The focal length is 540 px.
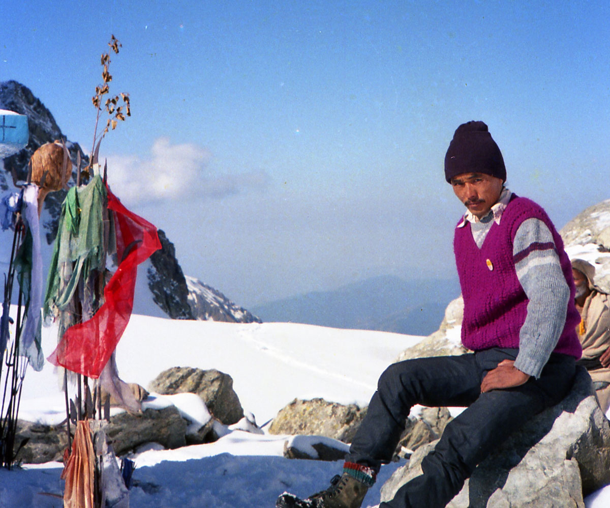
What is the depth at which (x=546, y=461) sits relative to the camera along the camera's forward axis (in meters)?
2.16

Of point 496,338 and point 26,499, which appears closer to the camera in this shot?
point 496,338

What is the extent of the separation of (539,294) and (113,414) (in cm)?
428

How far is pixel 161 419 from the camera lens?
17.3 ft

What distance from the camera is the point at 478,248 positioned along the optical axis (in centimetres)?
234

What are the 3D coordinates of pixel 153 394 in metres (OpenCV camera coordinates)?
(-1.59, 1.47, 5.65)

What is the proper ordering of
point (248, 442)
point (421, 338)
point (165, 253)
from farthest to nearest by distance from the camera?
1. point (165, 253)
2. point (421, 338)
3. point (248, 442)

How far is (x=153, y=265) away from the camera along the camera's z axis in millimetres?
41531

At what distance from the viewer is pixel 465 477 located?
6.72 ft

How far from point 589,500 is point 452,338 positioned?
844 cm

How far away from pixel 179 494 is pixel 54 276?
65.6 inches

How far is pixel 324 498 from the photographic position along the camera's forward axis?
207 cm

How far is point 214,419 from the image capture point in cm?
592

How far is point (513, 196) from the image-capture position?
7.72 feet

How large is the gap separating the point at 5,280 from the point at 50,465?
5.12ft

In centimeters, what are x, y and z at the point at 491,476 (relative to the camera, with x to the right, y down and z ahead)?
(77, 92, 223)

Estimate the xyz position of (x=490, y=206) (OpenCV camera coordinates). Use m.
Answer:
(0.81, -0.20, 2.34)

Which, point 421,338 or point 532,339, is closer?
point 532,339

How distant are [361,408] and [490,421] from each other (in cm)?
465

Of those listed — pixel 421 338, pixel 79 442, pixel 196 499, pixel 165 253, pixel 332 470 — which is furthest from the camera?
pixel 165 253

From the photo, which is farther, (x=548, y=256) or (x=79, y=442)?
(x=79, y=442)

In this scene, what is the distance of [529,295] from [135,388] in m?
4.37

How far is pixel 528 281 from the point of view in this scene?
2.08 metres
